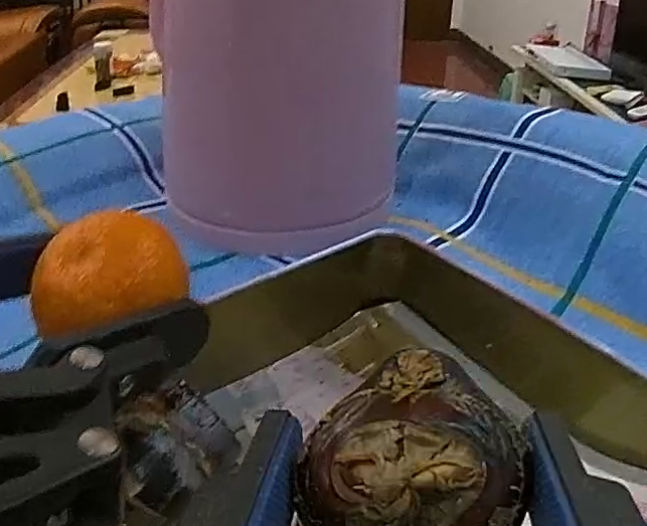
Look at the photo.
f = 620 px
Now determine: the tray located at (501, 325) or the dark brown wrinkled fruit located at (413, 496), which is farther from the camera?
tray
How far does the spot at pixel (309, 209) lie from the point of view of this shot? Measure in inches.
12.4
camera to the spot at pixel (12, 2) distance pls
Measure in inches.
130.8
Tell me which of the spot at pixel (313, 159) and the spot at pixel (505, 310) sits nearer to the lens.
spot at pixel (505, 310)
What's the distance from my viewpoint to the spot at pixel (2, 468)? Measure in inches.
3.4
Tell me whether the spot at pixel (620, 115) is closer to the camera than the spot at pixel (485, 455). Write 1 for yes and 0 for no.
0
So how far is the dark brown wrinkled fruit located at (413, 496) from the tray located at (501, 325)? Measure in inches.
5.4
